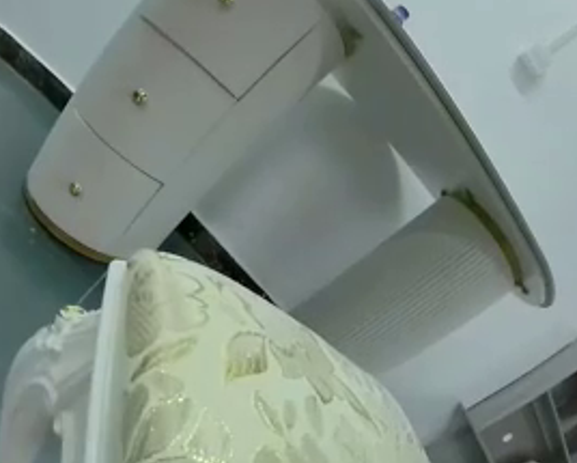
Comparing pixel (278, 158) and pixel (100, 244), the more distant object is pixel (278, 158).
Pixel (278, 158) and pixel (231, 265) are 40.9 cm apart.
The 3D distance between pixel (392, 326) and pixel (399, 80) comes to 50.8 cm.
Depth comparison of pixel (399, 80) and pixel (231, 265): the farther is pixel (231, 265).
